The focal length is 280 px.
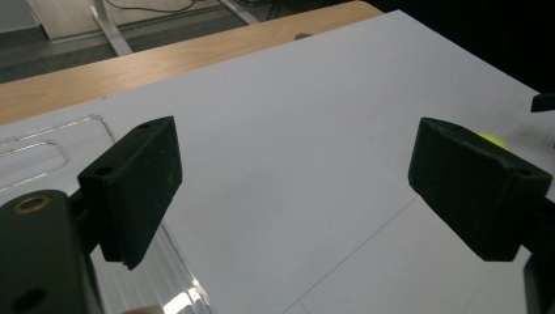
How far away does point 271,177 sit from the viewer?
0.959 ft

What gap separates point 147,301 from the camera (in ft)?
0.669

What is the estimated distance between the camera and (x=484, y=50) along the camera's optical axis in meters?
0.896

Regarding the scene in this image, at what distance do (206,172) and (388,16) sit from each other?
0.522m

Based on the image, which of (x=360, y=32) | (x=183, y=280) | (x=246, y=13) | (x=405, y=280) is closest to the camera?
(x=183, y=280)

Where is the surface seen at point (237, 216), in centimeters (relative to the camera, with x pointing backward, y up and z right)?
(-25.8, -5.5, -3.5)

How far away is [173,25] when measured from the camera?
1654 millimetres

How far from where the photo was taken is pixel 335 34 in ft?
1.659

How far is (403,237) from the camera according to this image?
0.274 meters

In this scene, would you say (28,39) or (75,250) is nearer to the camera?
(75,250)

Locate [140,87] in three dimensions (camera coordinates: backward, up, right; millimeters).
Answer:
(-346, 85, -166)

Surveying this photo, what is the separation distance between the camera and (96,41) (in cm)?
145.7

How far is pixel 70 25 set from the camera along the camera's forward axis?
1504mm

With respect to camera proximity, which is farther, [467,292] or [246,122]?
[246,122]

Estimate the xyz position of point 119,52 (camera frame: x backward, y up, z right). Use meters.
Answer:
(-1.362, 0.502, -0.757)

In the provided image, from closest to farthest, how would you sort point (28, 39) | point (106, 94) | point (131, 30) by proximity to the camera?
point (106, 94) → point (28, 39) → point (131, 30)

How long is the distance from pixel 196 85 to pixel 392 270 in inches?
11.93

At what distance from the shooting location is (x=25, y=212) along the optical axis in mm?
60

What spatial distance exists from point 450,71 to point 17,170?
2.001ft

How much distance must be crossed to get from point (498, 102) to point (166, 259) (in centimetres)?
52.8

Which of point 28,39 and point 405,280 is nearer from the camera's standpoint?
point 405,280

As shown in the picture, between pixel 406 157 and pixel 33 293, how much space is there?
0.357 metres

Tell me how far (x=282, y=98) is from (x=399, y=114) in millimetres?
167
